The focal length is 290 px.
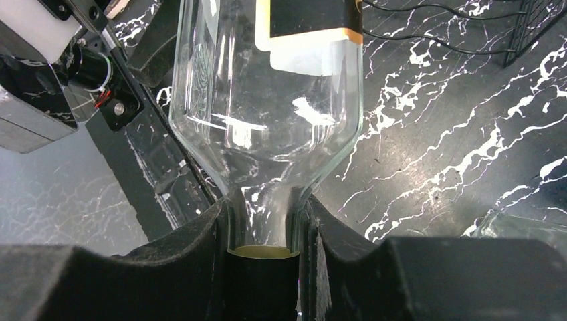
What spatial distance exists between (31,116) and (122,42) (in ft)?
1.44

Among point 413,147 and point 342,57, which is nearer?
point 342,57

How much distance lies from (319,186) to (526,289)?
33.9 centimetres

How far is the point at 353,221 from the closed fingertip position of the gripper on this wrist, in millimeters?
232

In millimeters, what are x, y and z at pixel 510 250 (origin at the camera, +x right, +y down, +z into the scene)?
(27, 10, 34)

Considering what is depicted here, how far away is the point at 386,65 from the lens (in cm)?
35.5

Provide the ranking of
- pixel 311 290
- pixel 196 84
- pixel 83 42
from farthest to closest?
pixel 83 42
pixel 196 84
pixel 311 290

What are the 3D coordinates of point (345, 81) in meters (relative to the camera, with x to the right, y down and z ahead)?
(0.023, -0.031, 0.109)

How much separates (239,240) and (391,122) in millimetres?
285

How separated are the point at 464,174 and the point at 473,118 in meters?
0.06

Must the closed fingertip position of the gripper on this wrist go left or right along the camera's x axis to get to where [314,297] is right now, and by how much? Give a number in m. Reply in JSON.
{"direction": "right", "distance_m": 0.017}

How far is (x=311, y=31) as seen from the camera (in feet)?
0.34

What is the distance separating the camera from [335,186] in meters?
0.36

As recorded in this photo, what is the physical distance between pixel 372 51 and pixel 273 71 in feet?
0.97

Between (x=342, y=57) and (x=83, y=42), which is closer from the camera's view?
(x=342, y=57)

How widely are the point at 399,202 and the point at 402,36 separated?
0.659ft

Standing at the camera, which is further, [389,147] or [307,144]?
[389,147]

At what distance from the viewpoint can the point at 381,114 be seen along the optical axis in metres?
0.35

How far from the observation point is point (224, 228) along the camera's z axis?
110mm

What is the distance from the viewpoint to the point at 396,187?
0.34 metres

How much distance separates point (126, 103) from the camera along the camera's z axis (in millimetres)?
463

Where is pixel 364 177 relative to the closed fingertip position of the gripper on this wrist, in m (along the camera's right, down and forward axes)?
(0.106, 0.000, 0.205)

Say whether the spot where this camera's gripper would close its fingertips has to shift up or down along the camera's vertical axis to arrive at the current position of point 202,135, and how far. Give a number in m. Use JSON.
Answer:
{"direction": "up", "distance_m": 0.029}

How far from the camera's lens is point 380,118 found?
35.3 cm

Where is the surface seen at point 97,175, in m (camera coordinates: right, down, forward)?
(-0.308, 0.020, 0.477)

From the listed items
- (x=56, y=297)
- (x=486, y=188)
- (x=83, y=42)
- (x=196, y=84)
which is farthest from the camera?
(x=83, y=42)

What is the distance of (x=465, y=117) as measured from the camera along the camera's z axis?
0.33 metres
